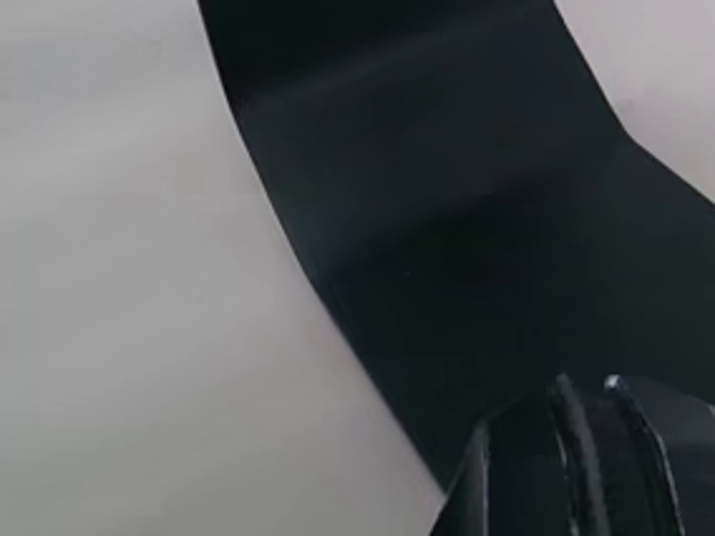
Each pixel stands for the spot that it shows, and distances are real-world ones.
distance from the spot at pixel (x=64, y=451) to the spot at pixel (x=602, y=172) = 80 mm.
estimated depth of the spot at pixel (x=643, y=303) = 121 mm.
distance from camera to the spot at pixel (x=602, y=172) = 139 mm.
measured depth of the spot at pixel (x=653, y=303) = 120 mm.
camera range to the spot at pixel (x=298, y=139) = 137 mm.
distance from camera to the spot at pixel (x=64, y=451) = 121 mm.
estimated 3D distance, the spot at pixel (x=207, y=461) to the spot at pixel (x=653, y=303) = 57 mm.
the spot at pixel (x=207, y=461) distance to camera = 117 mm.
